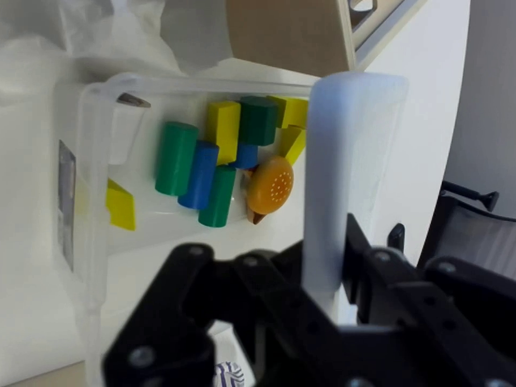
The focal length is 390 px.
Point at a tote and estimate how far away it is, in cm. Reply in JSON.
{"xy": [97, 226], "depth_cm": 26.7}
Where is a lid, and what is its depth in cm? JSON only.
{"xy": [329, 171], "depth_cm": 13.1}
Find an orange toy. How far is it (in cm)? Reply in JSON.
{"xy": [270, 185], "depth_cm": 46.6}
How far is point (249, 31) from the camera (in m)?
0.315
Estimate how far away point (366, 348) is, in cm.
8.9
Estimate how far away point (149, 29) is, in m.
0.262
